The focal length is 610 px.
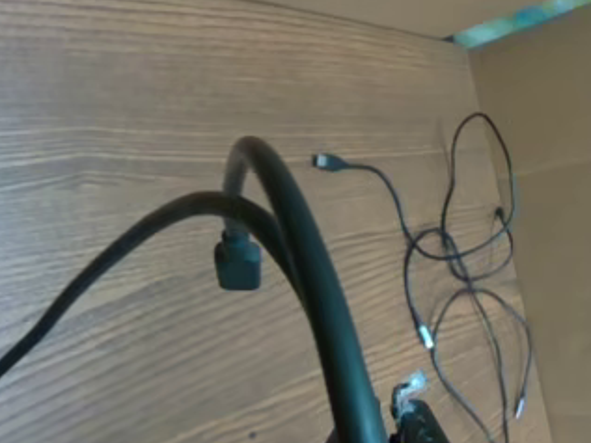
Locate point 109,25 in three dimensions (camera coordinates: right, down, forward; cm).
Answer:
(-14.7, -15.9, 51.5)

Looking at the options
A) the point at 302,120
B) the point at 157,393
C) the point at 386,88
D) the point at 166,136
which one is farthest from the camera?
the point at 386,88

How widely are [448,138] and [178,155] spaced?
0.452m

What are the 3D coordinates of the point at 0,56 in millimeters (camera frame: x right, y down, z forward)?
(-201, -115, 454)

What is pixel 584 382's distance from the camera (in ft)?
2.860

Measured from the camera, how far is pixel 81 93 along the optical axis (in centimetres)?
48.9

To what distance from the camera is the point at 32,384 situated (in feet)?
1.414

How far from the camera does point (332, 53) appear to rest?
27.82 inches

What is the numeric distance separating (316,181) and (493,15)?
0.388 metres

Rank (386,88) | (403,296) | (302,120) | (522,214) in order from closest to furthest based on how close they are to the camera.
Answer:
(302,120)
(403,296)
(386,88)
(522,214)

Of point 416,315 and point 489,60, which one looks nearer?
point 416,315

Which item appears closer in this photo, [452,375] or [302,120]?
[302,120]

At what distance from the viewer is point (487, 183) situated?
0.910 m

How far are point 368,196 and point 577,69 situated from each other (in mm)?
393

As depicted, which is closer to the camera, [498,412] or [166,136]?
[166,136]

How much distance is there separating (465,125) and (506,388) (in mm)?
395

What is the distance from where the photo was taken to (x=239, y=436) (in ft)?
1.738

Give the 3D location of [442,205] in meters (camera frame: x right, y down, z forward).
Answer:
(0.202, -0.022, 0.809)

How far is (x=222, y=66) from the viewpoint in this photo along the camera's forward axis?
590 mm

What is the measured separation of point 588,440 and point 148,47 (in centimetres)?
82.5

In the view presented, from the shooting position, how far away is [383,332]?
2.233 feet

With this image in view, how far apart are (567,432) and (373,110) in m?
0.596

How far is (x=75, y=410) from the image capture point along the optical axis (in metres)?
0.447
